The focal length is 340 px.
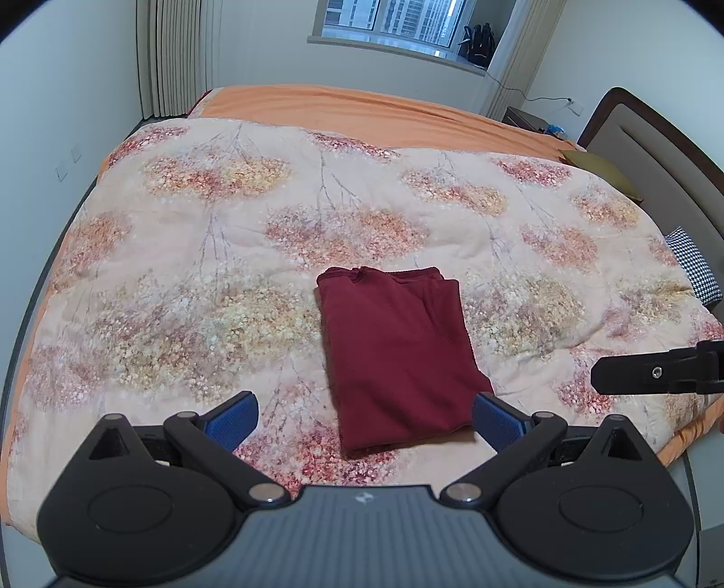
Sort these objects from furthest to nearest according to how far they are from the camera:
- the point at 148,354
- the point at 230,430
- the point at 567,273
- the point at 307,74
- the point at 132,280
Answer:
1. the point at 307,74
2. the point at 567,273
3. the point at 132,280
4. the point at 148,354
5. the point at 230,430

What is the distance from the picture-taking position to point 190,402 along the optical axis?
356mm

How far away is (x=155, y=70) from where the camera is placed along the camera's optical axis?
1.606m

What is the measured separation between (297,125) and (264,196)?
625mm

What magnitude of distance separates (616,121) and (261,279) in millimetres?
2200

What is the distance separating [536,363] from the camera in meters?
0.525

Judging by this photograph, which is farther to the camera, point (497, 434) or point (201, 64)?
point (201, 64)

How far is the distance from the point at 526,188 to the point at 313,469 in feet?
2.913

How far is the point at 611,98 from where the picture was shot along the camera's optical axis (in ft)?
4.437

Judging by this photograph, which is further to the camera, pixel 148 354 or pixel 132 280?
pixel 132 280

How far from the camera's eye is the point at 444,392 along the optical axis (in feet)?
1.328

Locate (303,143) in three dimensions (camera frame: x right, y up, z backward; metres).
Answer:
(-0.139, 0.385, -0.678)

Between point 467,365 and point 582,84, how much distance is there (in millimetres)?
2626

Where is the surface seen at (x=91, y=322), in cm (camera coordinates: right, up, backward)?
(-40.0, -1.1, -37.1)

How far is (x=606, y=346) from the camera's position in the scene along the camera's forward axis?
0.581 metres

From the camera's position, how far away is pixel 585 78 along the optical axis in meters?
1.621

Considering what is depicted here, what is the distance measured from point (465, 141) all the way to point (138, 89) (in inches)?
93.12

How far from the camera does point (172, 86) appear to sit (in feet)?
5.794

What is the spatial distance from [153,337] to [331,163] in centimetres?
50.0

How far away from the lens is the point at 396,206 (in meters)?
0.654

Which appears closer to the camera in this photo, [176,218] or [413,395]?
[413,395]

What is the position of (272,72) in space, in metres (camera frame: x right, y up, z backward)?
(-0.710, 1.840, -1.994)

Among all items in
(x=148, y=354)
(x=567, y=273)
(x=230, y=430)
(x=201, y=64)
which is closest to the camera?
(x=230, y=430)
